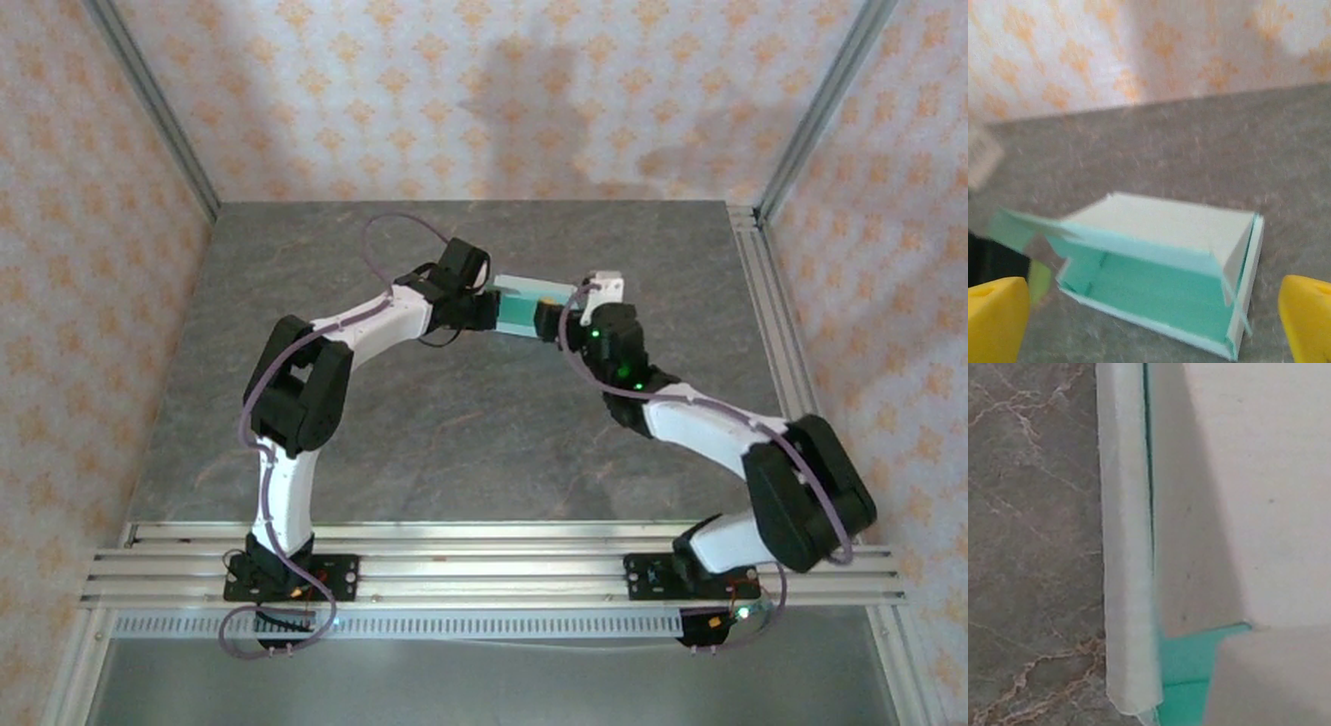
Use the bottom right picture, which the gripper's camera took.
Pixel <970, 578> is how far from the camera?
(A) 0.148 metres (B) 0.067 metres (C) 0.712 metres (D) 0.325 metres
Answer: (A) 0.148 metres
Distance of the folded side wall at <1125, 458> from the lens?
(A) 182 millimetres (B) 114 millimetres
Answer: (B) 114 millimetres
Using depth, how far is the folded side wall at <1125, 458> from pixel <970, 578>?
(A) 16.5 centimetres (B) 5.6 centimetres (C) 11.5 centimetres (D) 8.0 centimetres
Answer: (B) 5.6 centimetres
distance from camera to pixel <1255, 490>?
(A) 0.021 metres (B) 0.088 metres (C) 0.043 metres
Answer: (B) 0.088 metres
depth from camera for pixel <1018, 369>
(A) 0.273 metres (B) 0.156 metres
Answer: (B) 0.156 metres
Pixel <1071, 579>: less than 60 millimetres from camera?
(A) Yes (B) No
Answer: (B) No
